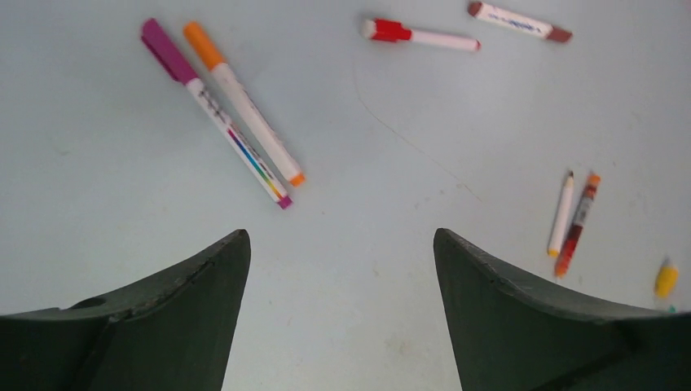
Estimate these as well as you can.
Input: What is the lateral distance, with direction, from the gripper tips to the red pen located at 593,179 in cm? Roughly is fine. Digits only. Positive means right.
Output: 26
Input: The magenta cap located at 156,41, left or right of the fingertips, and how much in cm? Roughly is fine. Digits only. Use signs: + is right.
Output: -11
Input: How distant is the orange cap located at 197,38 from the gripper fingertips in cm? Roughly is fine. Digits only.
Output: 16
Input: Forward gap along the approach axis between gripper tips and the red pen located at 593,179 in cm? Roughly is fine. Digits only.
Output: 16
